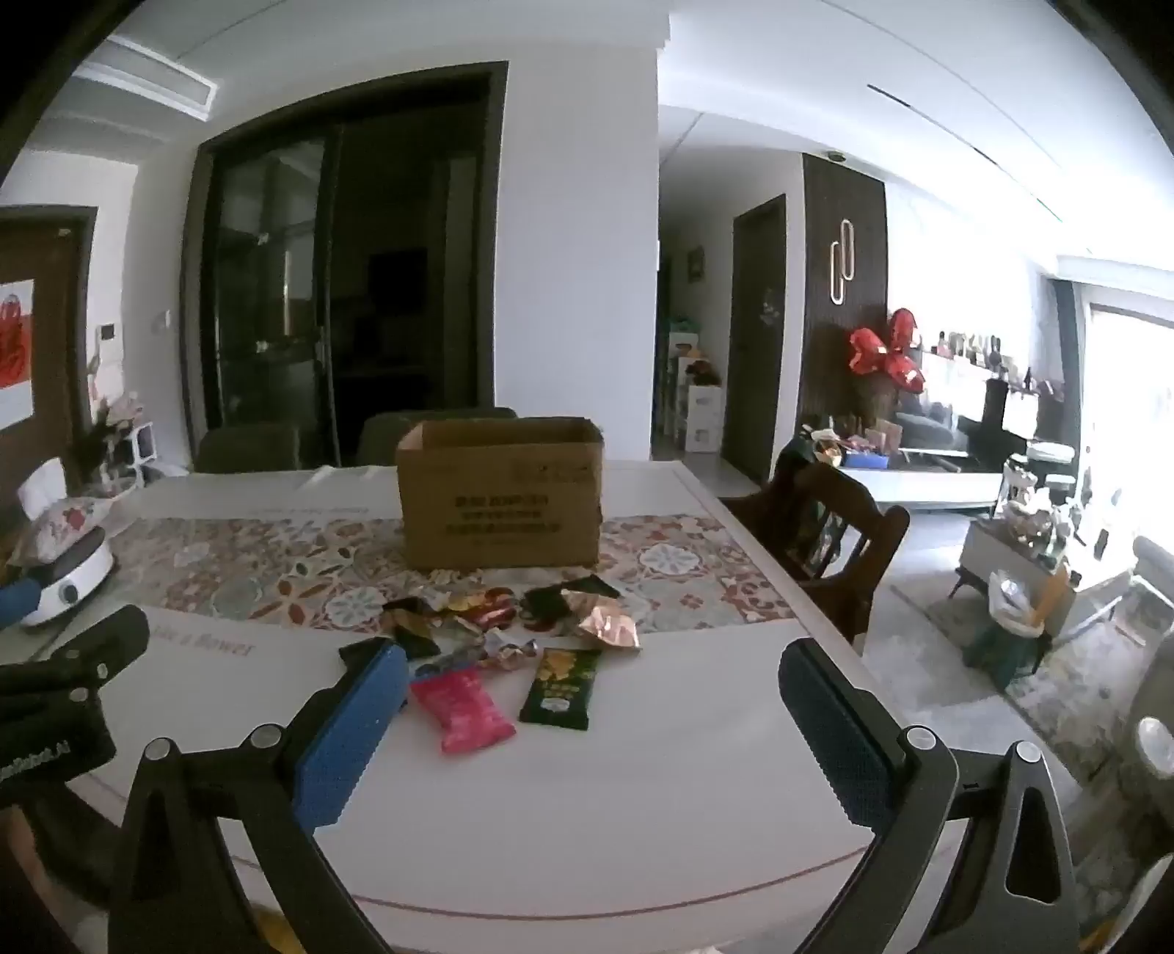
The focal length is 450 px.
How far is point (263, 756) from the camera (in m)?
0.054
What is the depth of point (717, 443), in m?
3.808
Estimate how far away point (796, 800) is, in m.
0.234
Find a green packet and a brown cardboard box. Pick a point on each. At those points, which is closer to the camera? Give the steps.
Green packet: at (560, 690), depth ≈ 32.7 cm
Brown cardboard box: at (486, 492), depth ≈ 48.2 cm
Depths: 32.7 < 48.2
Answer: green packet
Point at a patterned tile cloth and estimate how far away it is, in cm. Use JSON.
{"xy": [299, 571], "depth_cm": 48.7}
